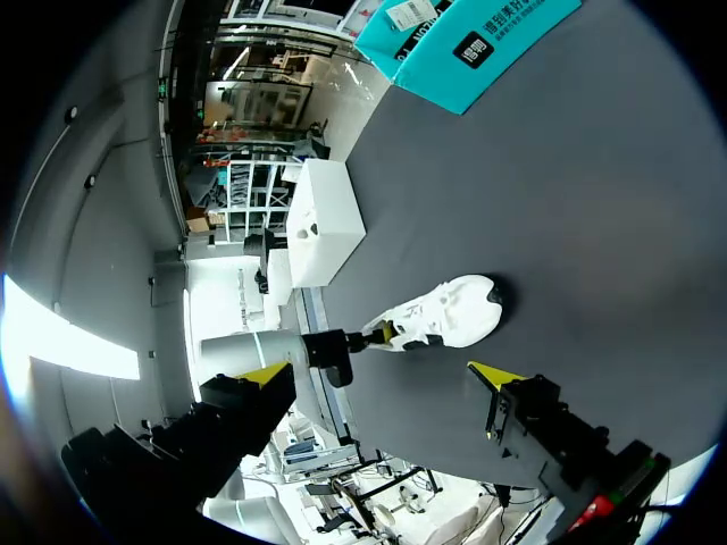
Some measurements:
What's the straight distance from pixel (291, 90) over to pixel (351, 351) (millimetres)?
5612
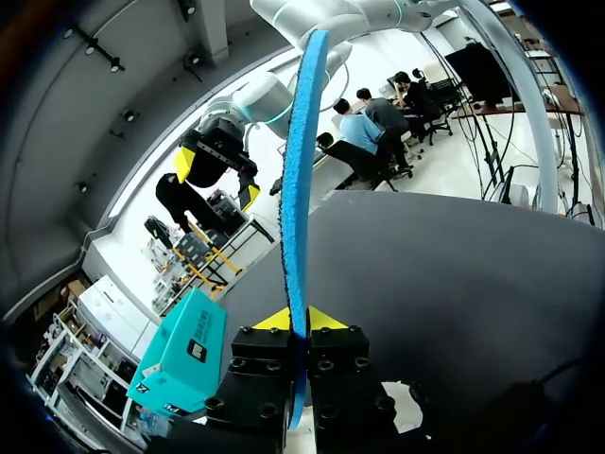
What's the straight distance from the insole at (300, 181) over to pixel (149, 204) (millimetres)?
3671
